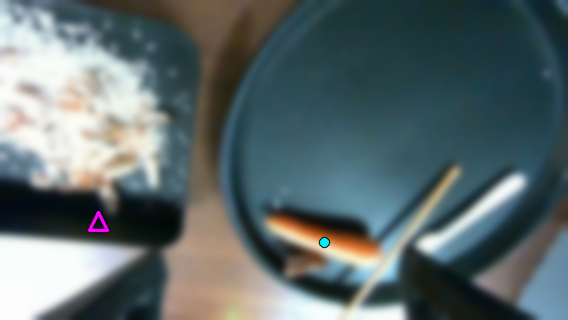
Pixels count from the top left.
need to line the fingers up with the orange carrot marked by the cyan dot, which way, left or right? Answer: right
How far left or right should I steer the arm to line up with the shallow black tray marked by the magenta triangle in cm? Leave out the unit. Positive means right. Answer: -17.2
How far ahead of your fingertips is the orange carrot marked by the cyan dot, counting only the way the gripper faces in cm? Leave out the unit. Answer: 15.9
